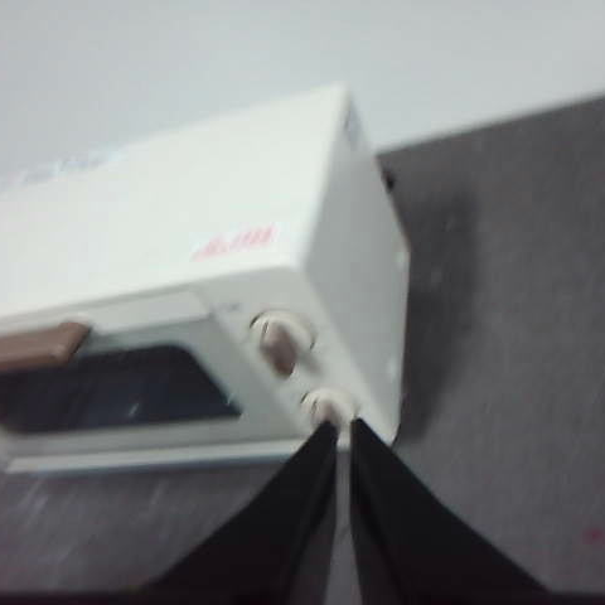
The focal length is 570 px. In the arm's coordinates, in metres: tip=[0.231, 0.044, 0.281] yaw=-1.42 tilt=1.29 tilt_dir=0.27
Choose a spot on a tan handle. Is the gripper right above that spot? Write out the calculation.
Tan handle: at (46, 347)
Going straight down, the gripper lands: below the picture
Offset right in the picture ≈ -0.202 m
Offset up in the picture ≈ 0.156 m
Picture right, in the arm's axes = (cos(yaw), sin(yaw)) = (cos(-1.42), sin(-1.42)) = (0.150, -0.989)
Picture up, in the arm's axes = (-sin(yaw), cos(yaw)) = (0.989, 0.150)
Move = offset right × picture right + offset up × picture up = -0.202 × (0.150, -0.989) + 0.156 × (0.989, 0.150) = (0.124, 0.223) m
Target = tip + move = (0.231, 0.044) + (0.124, 0.223) = (0.355, 0.267) m
Distance to move = √(0.124² + 0.223²) = 0.255 m
Lined up (within 0.02 m)? 0.255 ≥ 0.02, so no
